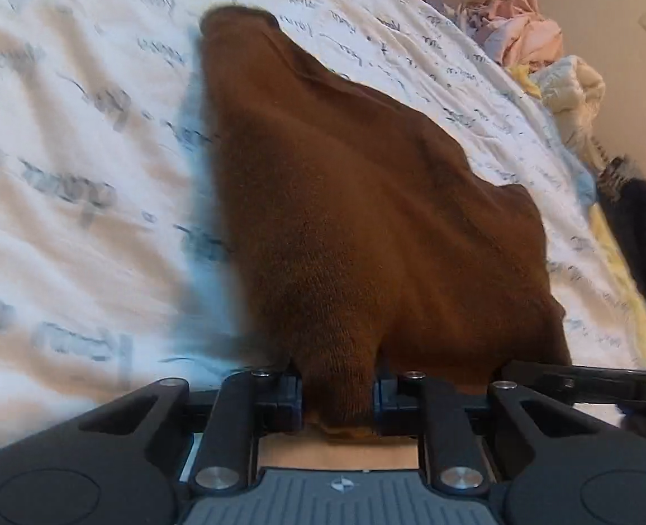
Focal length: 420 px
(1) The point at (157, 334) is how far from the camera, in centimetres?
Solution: 14.2 cm
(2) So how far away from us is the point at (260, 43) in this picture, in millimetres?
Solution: 233 mm
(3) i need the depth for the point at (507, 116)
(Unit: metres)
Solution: 0.553 m
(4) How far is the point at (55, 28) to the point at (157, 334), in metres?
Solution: 0.185 m
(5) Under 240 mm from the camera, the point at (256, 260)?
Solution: yes
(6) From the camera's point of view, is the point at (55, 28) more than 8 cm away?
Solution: yes
